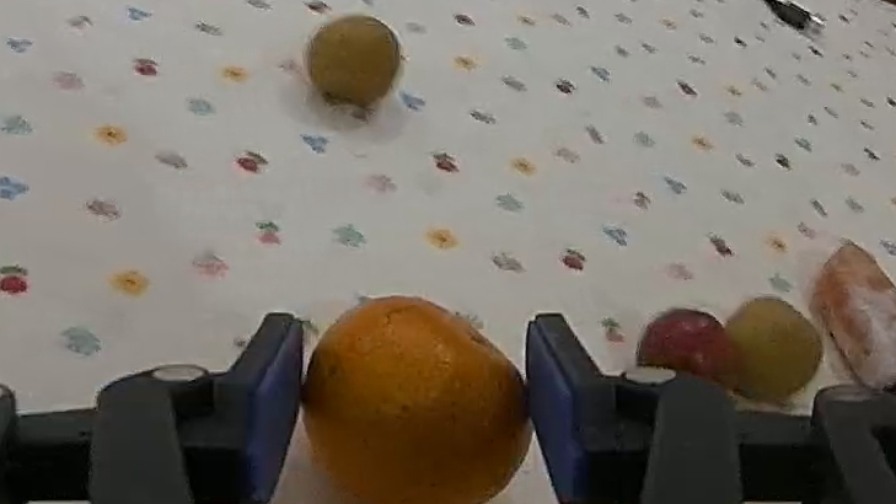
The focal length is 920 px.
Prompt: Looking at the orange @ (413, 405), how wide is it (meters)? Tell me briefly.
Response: From the image, the width of the orange @ (413, 405) is estimated at 0.037m.

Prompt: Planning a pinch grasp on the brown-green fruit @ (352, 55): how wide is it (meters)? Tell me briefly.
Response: Side to side, the width of the brown-green fruit @ (352, 55) is about 0.027m.

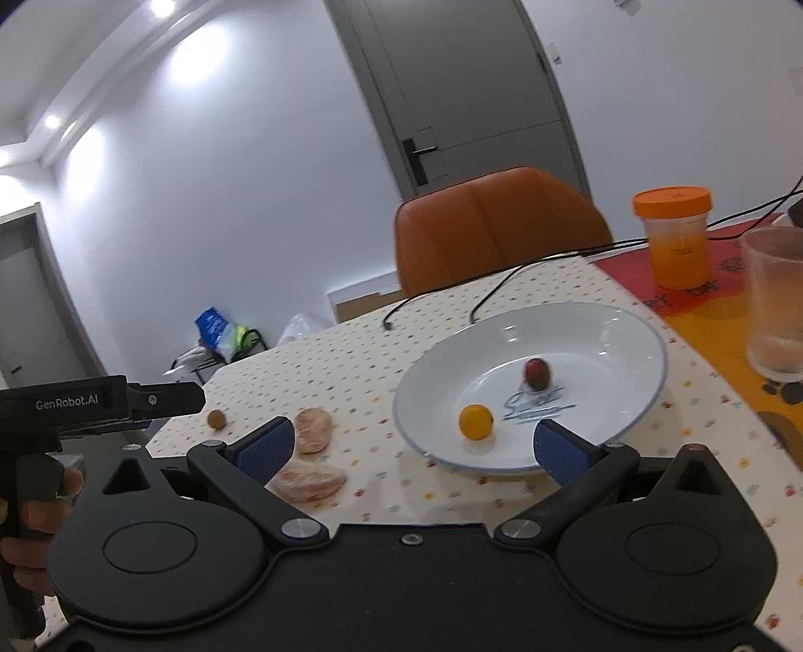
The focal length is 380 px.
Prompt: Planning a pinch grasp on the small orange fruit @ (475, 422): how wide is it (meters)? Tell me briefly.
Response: Side to side, the width of the small orange fruit @ (475, 422) is about 0.024m.

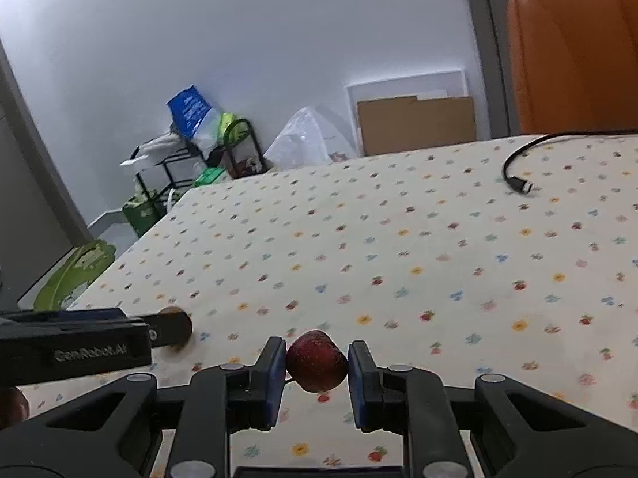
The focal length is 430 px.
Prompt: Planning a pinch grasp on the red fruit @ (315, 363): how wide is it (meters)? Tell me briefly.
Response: Side to side, the width of the red fruit @ (315, 363) is about 0.016m.

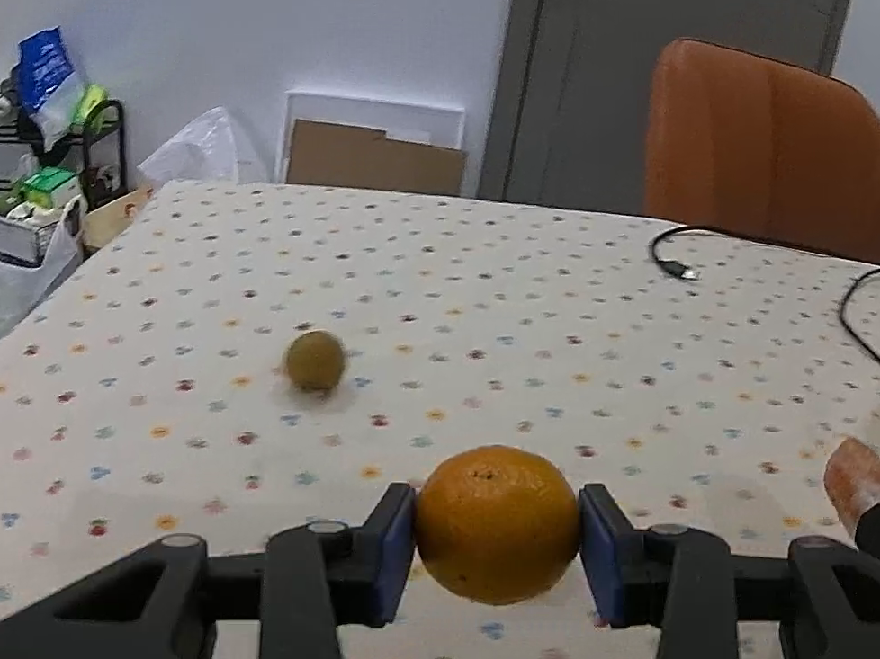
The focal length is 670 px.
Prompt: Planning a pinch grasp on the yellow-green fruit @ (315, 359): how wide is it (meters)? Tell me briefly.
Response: Side to side, the width of the yellow-green fruit @ (315, 359) is about 0.027m.

